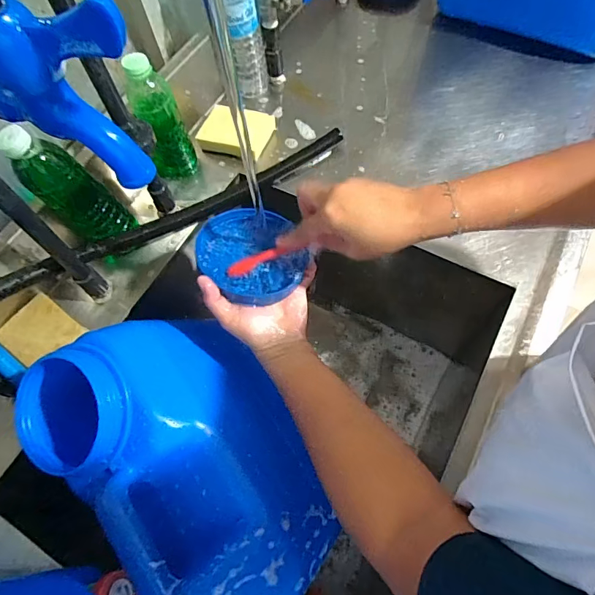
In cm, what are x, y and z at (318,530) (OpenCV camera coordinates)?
(2.1, 23.3, 41.7)

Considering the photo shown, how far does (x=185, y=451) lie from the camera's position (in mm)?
398

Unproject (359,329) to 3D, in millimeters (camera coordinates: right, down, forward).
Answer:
(124, 64, 840)

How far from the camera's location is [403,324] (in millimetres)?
814

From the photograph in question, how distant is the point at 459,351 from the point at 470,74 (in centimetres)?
48.0

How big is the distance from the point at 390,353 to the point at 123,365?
53.8 cm

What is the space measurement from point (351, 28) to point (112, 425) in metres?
0.771

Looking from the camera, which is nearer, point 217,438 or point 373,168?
point 217,438

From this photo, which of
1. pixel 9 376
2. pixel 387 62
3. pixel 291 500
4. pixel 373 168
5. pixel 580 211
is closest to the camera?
pixel 580 211

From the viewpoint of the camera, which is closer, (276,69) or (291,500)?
(291,500)

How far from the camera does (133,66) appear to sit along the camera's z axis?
495 millimetres

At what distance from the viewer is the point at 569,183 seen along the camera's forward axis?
0.346 meters

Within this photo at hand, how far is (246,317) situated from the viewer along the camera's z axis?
0.429 m

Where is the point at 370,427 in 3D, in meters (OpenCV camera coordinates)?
(0.064, 0.113, 0.364)

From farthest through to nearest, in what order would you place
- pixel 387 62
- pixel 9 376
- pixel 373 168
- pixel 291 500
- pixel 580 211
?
1. pixel 387 62
2. pixel 373 168
3. pixel 9 376
4. pixel 291 500
5. pixel 580 211

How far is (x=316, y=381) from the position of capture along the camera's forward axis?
40.2cm

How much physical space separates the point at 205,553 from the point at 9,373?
0.288 metres

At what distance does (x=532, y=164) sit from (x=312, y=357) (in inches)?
10.55

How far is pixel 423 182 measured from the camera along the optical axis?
2.017ft

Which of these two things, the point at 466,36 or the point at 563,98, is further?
the point at 466,36

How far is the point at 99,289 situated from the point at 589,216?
547 mm

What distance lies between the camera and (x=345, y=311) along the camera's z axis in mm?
846

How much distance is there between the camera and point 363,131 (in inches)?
25.67
